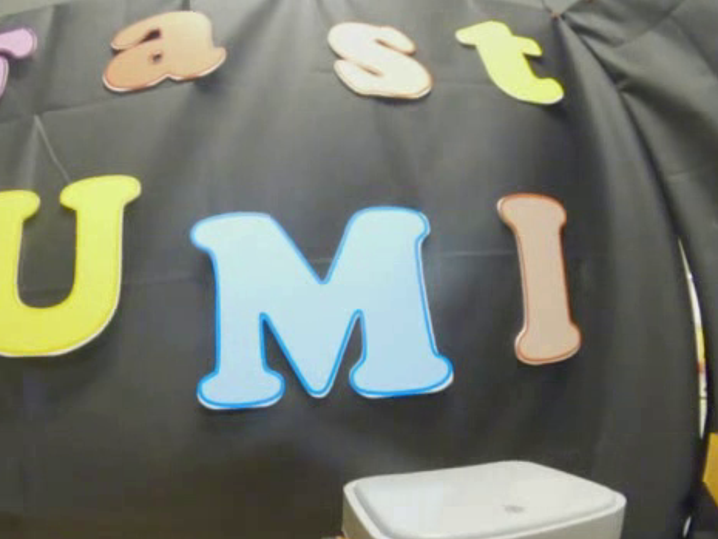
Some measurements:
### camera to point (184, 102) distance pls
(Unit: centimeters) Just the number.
92.6

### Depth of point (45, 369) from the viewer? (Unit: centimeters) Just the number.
68.5

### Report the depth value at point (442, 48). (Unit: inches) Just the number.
45.2

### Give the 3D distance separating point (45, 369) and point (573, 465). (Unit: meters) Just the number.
1.042

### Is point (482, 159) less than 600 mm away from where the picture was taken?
No

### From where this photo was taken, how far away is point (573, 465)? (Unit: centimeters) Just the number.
88.9

